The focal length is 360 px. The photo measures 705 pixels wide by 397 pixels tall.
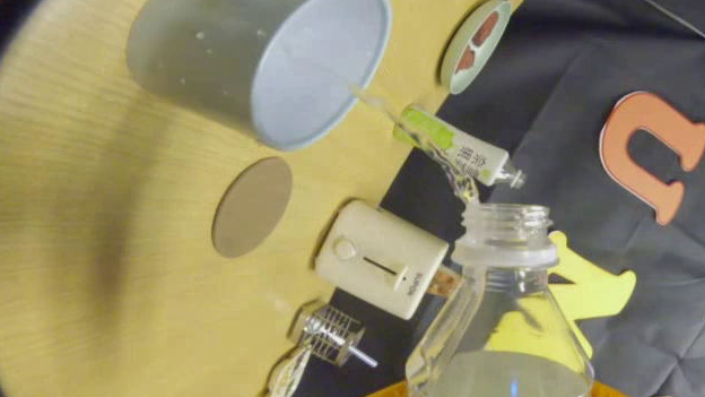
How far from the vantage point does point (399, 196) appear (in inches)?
30.18

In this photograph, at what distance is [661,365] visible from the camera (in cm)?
60.5

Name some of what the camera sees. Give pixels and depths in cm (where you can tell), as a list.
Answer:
- bottle (498, 388): 8.0 cm
- round patterned disc (475, 42)
- round brown coaster (252, 207)
- wooden tabletop (109, 276)
- cup (261, 42)

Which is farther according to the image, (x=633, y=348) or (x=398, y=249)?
(x=633, y=348)

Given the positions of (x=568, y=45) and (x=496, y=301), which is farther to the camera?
(x=568, y=45)

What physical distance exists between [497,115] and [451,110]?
101 mm

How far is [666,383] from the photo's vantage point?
59.2cm

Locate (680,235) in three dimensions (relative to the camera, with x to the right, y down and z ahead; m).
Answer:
(0.787, 0.089, 0.618)

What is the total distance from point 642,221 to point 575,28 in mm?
575

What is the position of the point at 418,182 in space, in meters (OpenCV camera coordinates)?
(0.138, -0.038, 0.757)

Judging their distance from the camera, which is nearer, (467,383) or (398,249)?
(467,383)

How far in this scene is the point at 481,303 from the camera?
0.096 metres

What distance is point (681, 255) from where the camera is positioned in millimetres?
617

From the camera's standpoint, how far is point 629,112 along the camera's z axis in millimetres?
643

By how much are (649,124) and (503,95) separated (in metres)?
0.370

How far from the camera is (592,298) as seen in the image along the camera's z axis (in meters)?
0.675

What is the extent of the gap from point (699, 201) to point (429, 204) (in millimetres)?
702

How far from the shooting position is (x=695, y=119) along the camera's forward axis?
0.594m
